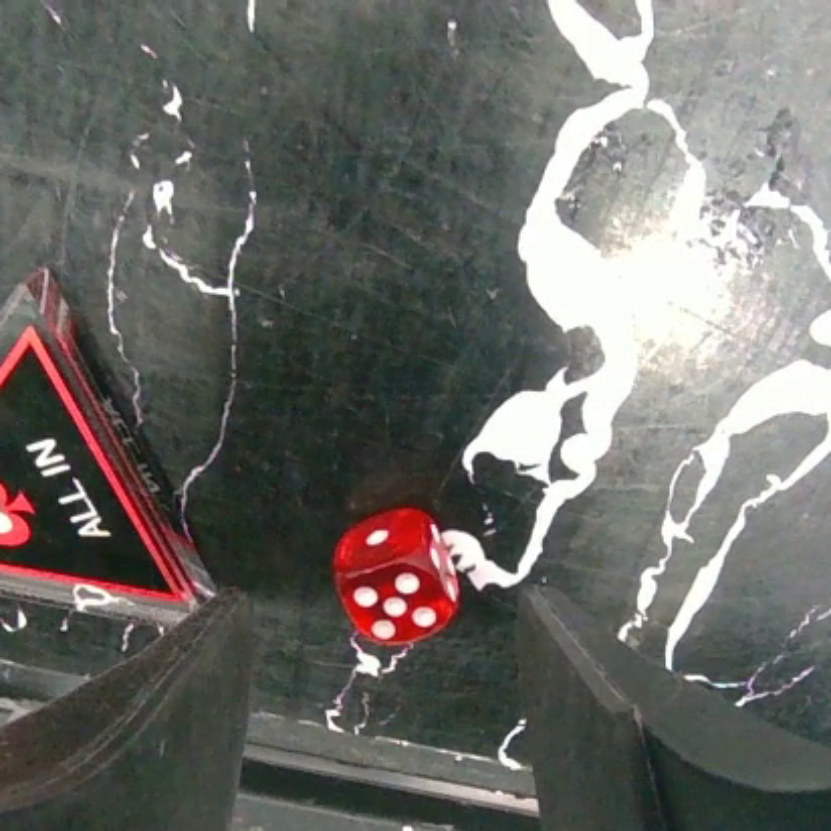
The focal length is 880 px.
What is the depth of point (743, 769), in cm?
7.0
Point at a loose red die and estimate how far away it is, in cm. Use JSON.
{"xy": [396, 575], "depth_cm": 14.8}
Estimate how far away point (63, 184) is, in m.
0.133
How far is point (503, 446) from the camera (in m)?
0.153
